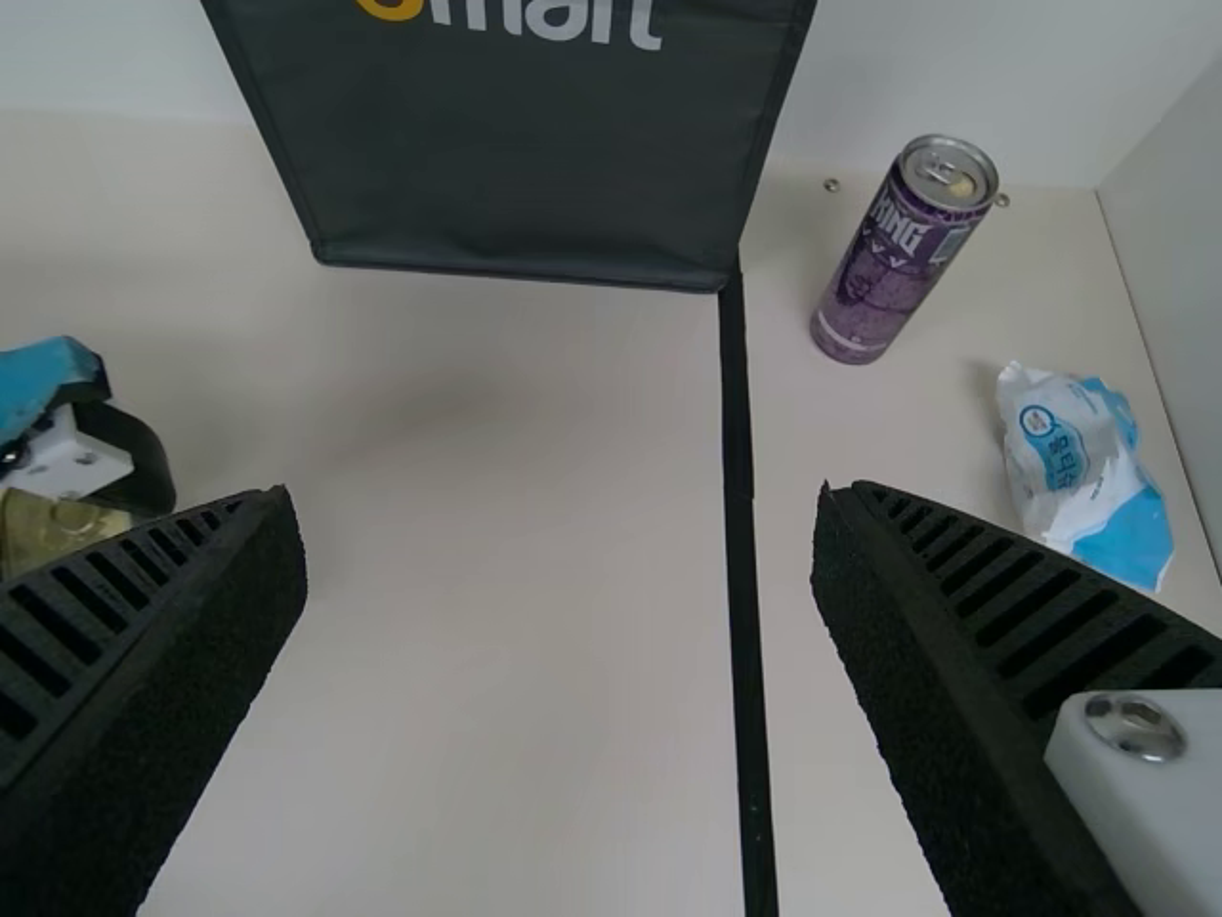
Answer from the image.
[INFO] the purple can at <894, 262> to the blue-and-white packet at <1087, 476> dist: 17.0 cm
